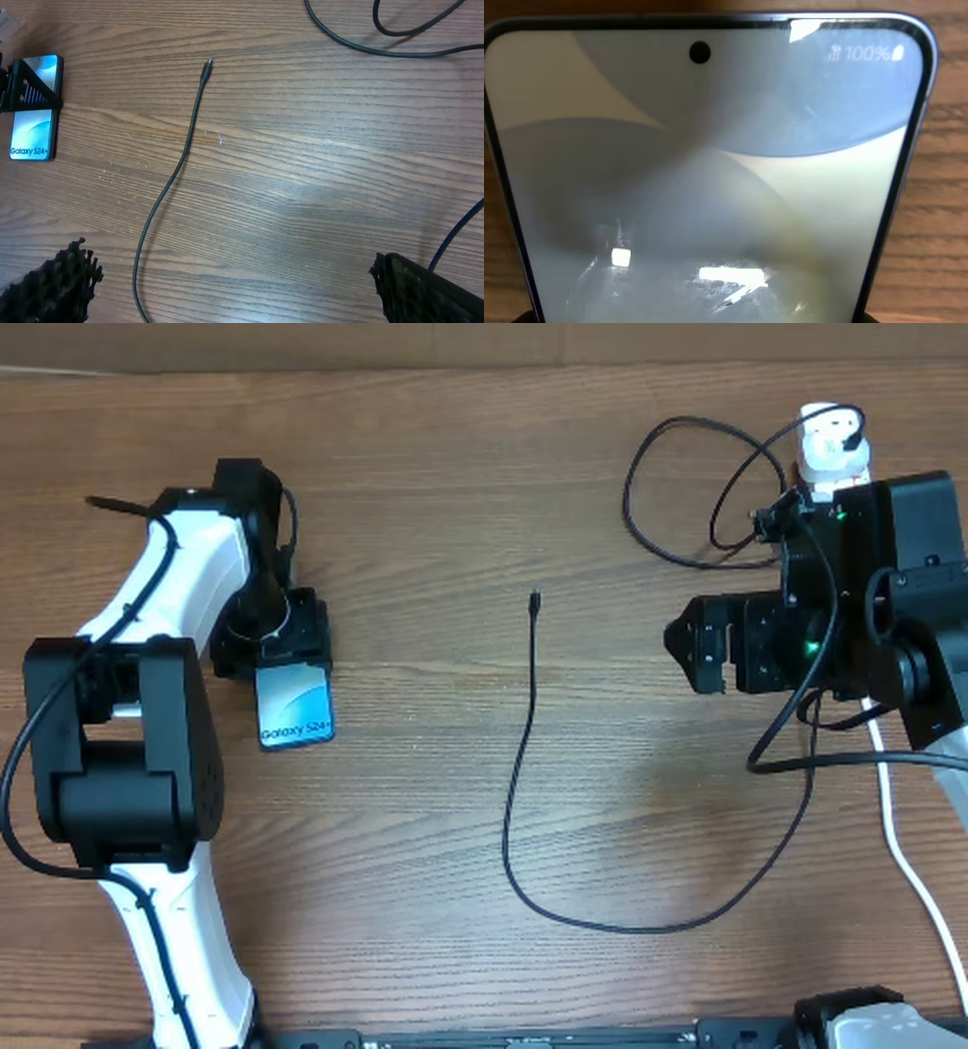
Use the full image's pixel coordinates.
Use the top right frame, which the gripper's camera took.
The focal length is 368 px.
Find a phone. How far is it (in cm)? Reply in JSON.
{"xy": [696, 204], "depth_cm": 6.8}
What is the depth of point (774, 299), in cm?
7.8
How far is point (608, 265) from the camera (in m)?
0.075
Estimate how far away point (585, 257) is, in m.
0.075
